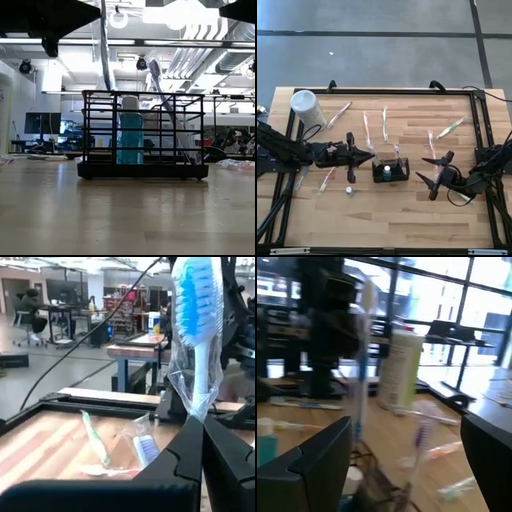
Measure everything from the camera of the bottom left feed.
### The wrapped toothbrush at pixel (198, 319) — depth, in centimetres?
10.0

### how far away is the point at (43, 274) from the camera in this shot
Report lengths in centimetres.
493.2

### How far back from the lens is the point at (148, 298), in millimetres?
4517

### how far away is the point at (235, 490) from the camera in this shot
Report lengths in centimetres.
5.8

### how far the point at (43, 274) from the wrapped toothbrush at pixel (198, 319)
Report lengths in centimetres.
542.0

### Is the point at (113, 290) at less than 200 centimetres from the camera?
no

